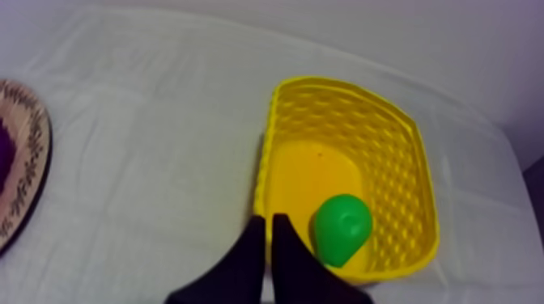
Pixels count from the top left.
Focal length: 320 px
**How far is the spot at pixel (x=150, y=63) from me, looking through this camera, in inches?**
Seen from the camera, the spot at pixel (x=150, y=63) lies at a depth of 16.4 in.

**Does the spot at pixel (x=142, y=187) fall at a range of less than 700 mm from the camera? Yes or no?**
Yes.

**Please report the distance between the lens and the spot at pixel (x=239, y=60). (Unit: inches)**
Relative to the camera, the spot at pixel (x=239, y=60) sits at a depth of 18.5 in.

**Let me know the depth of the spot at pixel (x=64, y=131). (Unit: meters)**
The distance between the lens and the spot at pixel (x=64, y=131) is 0.315 m.

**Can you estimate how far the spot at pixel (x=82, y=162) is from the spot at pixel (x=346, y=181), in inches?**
The straight-line distance between the spot at pixel (x=346, y=181) and the spot at pixel (x=82, y=162) is 12.6 in.

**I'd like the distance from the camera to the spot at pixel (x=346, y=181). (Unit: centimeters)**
The spot at pixel (x=346, y=181) sits 39.2 cm from the camera.

